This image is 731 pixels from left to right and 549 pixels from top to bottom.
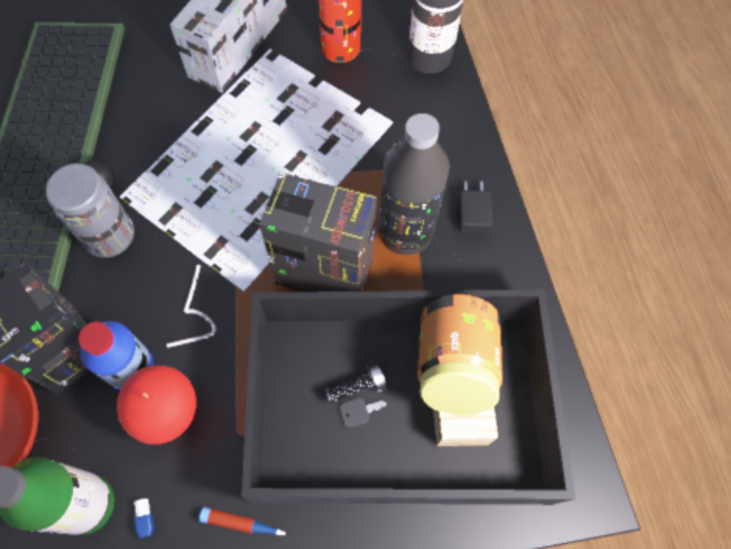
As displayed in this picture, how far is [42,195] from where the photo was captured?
78.7cm

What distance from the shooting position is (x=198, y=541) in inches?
25.86

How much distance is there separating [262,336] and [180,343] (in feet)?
0.336

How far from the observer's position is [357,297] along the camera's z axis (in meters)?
0.681

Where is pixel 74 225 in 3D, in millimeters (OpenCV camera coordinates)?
(-317, -53, 690)

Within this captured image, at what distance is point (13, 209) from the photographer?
0.779m

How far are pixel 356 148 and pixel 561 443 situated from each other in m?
0.426

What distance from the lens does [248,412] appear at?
0.633 m

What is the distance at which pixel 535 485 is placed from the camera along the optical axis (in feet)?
2.245

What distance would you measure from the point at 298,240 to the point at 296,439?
215mm

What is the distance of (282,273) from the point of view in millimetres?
725

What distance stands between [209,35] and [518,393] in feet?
1.807

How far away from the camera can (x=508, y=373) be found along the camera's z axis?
0.728 metres

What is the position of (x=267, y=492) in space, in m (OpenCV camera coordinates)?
(-0.091, 0.199, 0.605)

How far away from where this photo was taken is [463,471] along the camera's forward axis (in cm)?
68.7

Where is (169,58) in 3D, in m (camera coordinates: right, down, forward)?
(-0.276, -0.303, 0.895)
